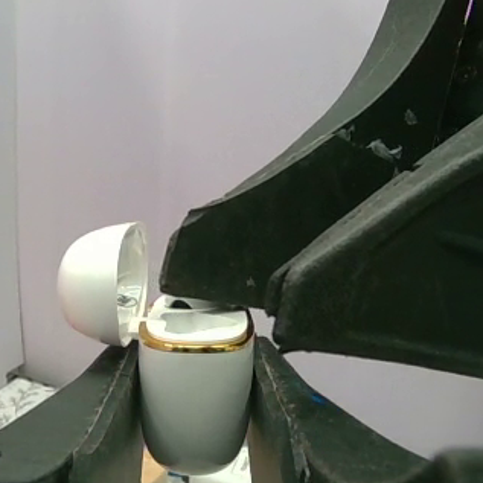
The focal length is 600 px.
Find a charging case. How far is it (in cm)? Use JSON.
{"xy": [195, 351], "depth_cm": 10.8}
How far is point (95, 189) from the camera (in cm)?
83.1
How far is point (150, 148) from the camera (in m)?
0.780
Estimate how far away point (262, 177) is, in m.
0.135
